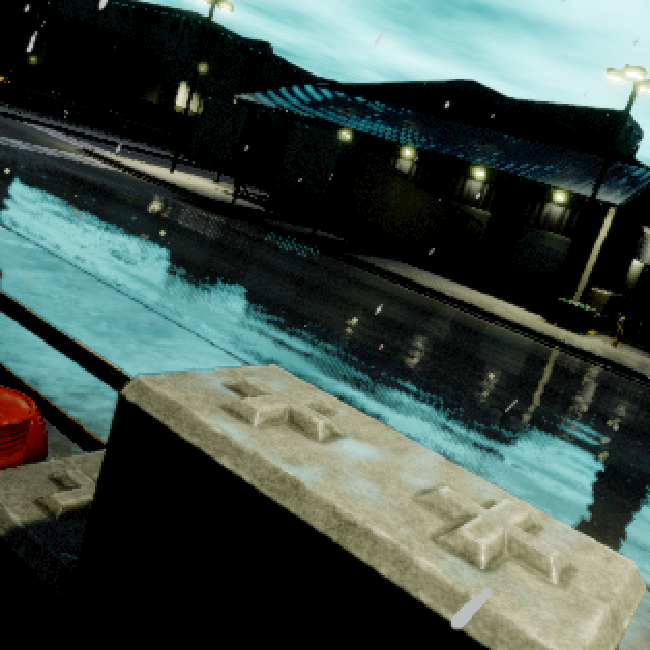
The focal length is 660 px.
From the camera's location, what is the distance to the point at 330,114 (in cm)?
3874

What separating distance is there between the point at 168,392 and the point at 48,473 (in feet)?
4.88

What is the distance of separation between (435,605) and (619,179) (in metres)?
33.6

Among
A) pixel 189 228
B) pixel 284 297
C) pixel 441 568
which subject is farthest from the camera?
pixel 189 228

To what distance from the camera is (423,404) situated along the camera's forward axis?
11.0 meters

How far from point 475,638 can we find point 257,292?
1411cm

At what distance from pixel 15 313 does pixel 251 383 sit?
10.7 feet

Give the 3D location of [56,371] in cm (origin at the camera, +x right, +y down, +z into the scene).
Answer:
(-283, 50, 715)

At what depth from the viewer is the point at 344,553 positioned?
6.67 feet

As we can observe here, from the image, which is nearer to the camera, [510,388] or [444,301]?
[510,388]

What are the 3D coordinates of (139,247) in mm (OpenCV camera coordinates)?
(-4523, -1888, 16556)

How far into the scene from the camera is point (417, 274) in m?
28.5

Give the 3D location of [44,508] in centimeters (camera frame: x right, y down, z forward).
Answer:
(-140, 92, 335)

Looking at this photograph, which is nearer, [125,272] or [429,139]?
[125,272]

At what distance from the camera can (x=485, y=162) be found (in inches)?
1277

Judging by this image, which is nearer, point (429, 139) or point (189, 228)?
point (189, 228)

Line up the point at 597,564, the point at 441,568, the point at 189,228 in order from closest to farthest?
the point at 441,568 < the point at 597,564 < the point at 189,228

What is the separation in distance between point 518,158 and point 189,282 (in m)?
24.0

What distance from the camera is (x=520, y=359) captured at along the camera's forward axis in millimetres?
17986

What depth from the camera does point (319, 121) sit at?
37459mm

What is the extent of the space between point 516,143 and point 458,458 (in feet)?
99.8

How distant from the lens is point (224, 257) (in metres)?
18.9

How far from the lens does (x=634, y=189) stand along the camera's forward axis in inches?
1189
